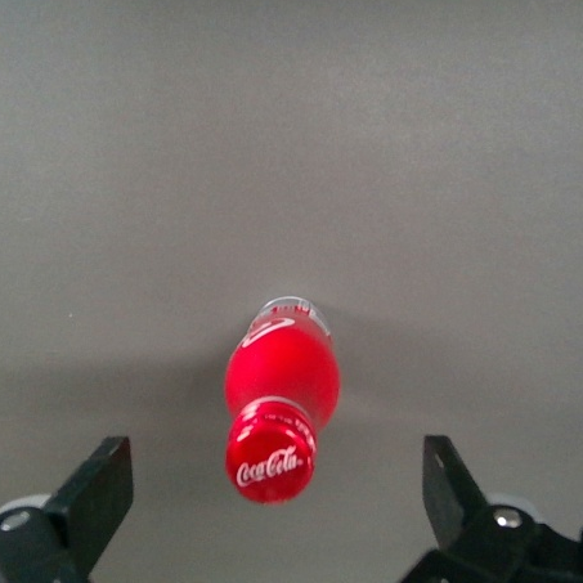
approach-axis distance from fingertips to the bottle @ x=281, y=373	2.6 centimeters
